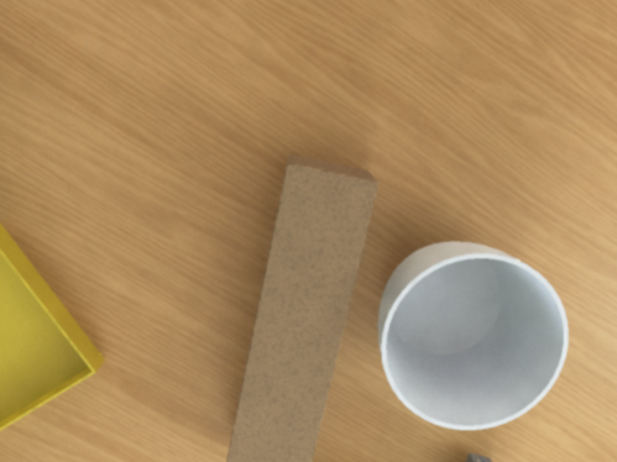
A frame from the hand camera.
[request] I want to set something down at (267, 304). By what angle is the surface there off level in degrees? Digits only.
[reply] 0
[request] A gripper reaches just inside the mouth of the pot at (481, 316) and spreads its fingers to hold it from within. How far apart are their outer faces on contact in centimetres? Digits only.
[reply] 12.4
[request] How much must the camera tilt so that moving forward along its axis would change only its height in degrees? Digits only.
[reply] 12
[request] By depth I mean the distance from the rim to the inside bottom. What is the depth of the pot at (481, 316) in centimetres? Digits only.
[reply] 9.6
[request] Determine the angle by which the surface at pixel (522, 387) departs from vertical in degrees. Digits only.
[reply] 3
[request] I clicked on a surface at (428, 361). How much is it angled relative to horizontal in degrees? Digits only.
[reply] 75
